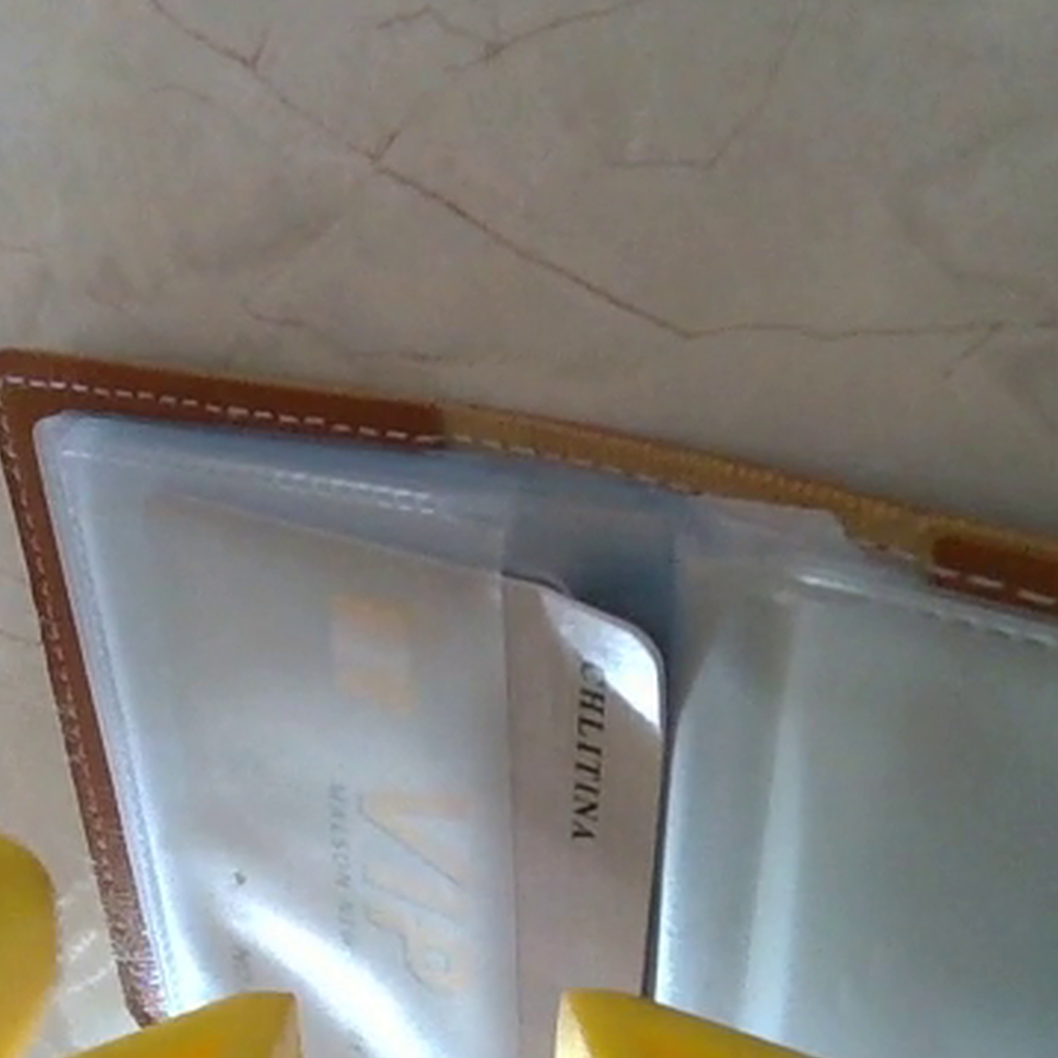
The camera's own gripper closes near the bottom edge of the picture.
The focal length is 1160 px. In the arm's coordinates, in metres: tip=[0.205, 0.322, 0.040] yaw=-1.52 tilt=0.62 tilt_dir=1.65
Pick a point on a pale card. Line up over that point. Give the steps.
Pale card: pixel (363, 844)
Going straight down, the gripper lands at: (542, 918)
Offset right in the image ≈ -0.020 m
Offset up in the image ≈ 0.000 m
Image right, in the arm's axes = (cos(yaw), sin(yaw)) = (cos(-1.52), sin(-1.52)) = (0.051, -0.999)
Image up, in the arm's axes = (-sin(yaw), cos(yaw)) = (0.999, 0.051)
Move = offset right × image right + offset up × image up = -0.020 × (0.051, -0.999) + 0.000 × (0.999, 0.051) = (-0.001, 0.020) m
Target = tip + move = (0.205, 0.322) + (-0.001, 0.020) = (0.204, 0.342) m
Distance to move = √((-0.001)² + 0.020²) = 0.02002 m
Already lined up (within 0.02 m)? 0.02002 ≥ 0.02, so no
